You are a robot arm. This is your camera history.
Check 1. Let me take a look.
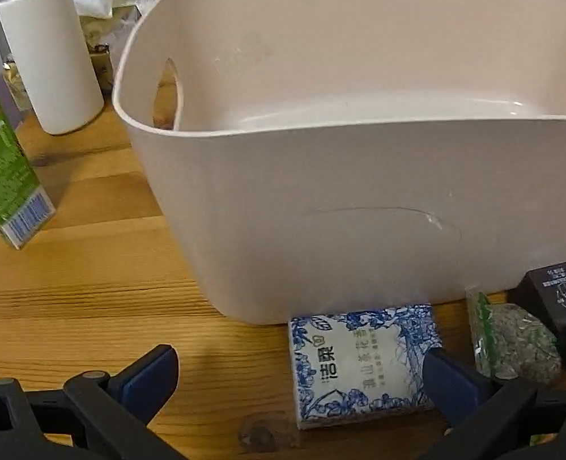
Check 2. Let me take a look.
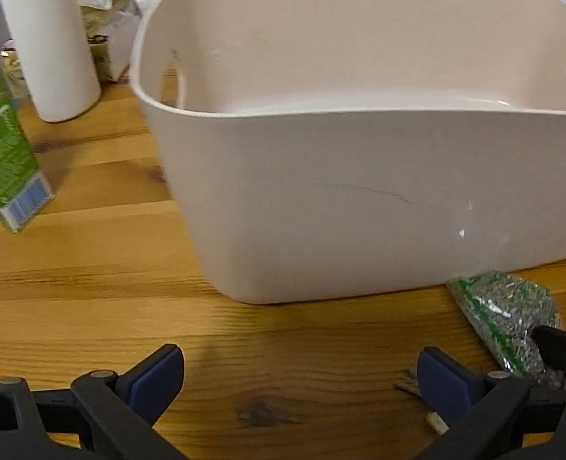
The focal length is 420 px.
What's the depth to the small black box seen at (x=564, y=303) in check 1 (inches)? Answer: 6.2
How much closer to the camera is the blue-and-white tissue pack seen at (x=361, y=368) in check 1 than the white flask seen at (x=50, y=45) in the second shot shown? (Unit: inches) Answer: 5.1
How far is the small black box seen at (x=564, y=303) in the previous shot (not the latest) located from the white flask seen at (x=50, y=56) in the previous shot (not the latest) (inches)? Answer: 15.2
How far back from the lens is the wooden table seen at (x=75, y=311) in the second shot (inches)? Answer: 8.3
